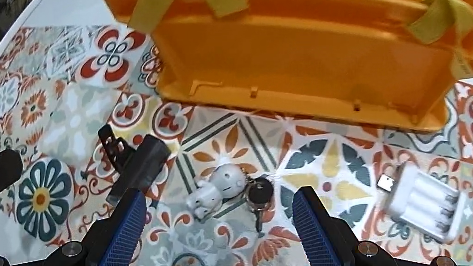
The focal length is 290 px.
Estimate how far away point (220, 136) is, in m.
0.262
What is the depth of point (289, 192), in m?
0.228
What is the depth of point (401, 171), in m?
0.203
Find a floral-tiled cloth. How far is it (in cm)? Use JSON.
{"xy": [59, 82], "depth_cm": 34.1}
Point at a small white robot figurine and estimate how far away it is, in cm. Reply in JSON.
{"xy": [226, 182], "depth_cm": 21.6}
